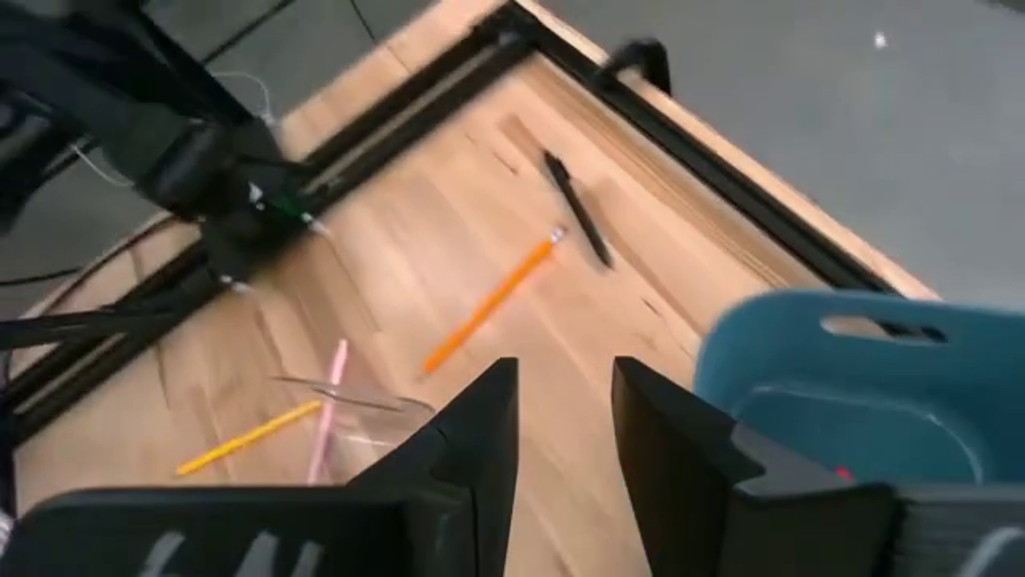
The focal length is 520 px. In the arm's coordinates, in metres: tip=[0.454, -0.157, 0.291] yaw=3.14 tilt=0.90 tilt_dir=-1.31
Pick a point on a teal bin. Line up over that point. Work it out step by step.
Teal bin: pixel (899, 407)
Where the gripper would land: (672, 514)
Gap right in the image ~ 0.156 m
Gap up in the image ~ 0.060 m
Image right, in the arm's axes = (cos(yaw), sin(yaw)) = (cos(3.14), sin(3.14)) = (-1.000, 0.002)
Image up, in the arm's axes = (-sin(yaw), cos(yaw)) = (-0.002, -1.000)
Move = gap right * image right + gap up * image up = 0.156 * (-1.000, 0.002) + 0.060 * (-0.002, -1.000) = (-0.156, -0.060) m
Target = tip + move = (0.454, -0.157) + (-0.156, -0.060) = (0.298, -0.217) m
Distance to move = sqrt((-0.156)**2 + (-0.060)**2) = 0.167 m
Already lined up (within 0.02 m)? 0.167 >= 0.02, so no
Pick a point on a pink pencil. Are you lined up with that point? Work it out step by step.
Pink pencil: pixel (322, 443)
Where the gripper would land: (672, 514)
Gap right in the image ~ -0.289 m
Gap up in the image ~ 0.063 m
Image right, in the arm's axes = (cos(yaw), sin(yaw)) = (cos(3.14), sin(3.14)) = (-1.000, 0.002)
Image up, in the arm's axes = (-sin(yaw), cos(yaw)) = (-0.002, -1.000)
Move = gap right * image right + gap up * image up = -0.289 * (-1.000, 0.002) + 0.063 * (-0.002, -1.000) = (0.289, -0.064) m
Target = tip + move = (0.454, -0.157) + (0.289, -0.064) = (0.743, -0.221) m
Distance to move = sqrt(0.289**2 + (-0.064)**2) = 0.296 m
Lined up (within 0.02 m)? 0.296 >= 0.02, so no
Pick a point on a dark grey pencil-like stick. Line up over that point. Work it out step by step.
Dark grey pencil-like stick: pixel (561, 175)
Where the gripper would land: (672, 514)
Gap right in the image ~ -0.063 m
Gap up in the image ~ 0.301 m
Image right, in the arm's axes = (cos(yaw), sin(yaw)) = (cos(3.14), sin(3.14)) = (-1.000, 0.002)
Image up, in the arm's axes = (-sin(yaw), cos(yaw)) = (-0.002, -1.000)
Move = gap right * image right + gap up * image up = -0.063 * (-1.000, 0.002) + 0.301 * (-0.002, -1.000) = (0.062, -0.301) m
Target = tip + move = (0.454, -0.157) + (0.062, -0.301) = (0.516, -0.458) m
Distance to move = sqrt(0.062**2 + (-0.301)**2) = 0.307 m
Already lined up (within 0.02 m)? 0.307 >= 0.02, so no
